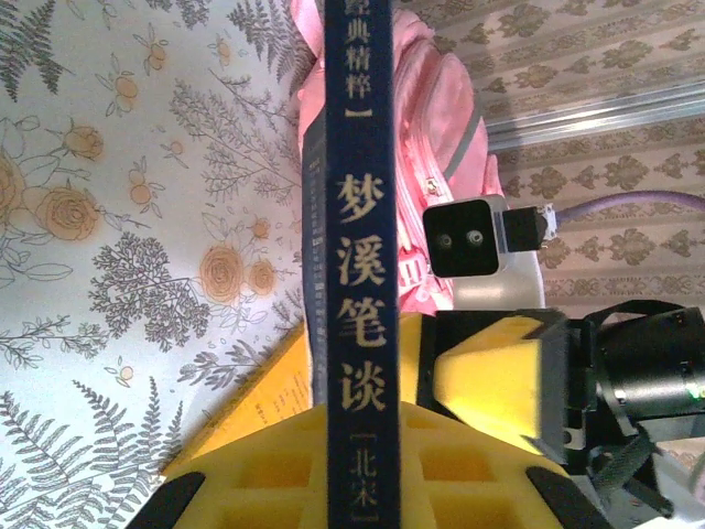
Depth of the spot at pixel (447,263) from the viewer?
I'd say 9.5 inches.
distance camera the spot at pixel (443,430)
The spot at pixel (443,430) sits about 3.0 inches away.
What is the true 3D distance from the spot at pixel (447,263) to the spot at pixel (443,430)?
6.8 inches
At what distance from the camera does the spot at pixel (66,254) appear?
It's roughly 8.4 inches from the lens.
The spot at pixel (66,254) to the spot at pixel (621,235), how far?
I'd say 33.0 inches.
